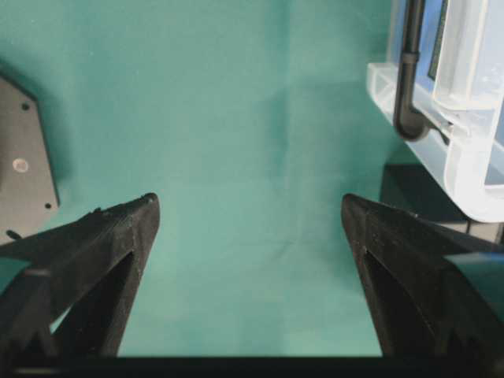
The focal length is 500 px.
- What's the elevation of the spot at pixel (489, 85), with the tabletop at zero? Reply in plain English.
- It's 15.8 centimetres up.
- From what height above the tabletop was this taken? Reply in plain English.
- It's 35.3 centimetres up.
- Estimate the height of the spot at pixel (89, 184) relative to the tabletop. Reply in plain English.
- It's 0.0 centimetres up.
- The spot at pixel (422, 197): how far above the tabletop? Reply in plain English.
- Its height is 5.1 centimetres.
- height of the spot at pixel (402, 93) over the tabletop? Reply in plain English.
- It's 9.6 centimetres up.
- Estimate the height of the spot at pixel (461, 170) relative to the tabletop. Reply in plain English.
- Its height is 15.7 centimetres.
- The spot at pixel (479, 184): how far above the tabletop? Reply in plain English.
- It's 15.8 centimetres up.
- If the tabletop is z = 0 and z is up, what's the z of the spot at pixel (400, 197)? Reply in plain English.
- It's 4.1 centimetres up.
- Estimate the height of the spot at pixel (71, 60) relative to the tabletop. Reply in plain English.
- It's 0.0 centimetres up.
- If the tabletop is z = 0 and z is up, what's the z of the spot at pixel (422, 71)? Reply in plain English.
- Its height is 7.5 centimetres.
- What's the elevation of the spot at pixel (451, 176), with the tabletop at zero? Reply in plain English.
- Its height is 15.3 centimetres.
